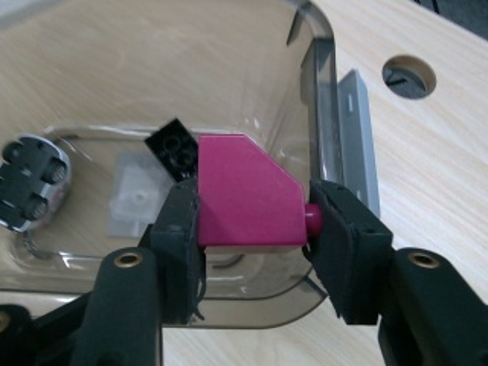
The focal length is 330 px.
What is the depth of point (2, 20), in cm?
32.5
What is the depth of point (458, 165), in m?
0.275
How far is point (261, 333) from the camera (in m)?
0.233
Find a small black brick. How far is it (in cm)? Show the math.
Position in the image: (171, 145)
Endpoints: (162, 163), (192, 137)
Span in pixels = √((192 − 162)² + (163 − 137)²) = 40 px
Real span ≈ 3.1 cm
Depth = focal length × real span / span in pixels = 330 × 3.1 / 40 = 25.6 cm
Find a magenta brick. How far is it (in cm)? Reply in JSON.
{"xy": [249, 195], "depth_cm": 9.2}
